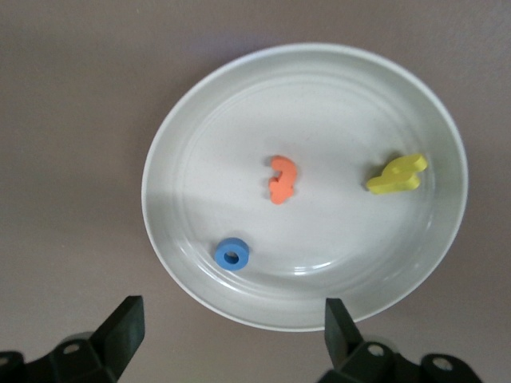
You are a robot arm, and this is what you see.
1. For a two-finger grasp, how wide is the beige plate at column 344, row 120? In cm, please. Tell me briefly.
19.4 centimeters or so.
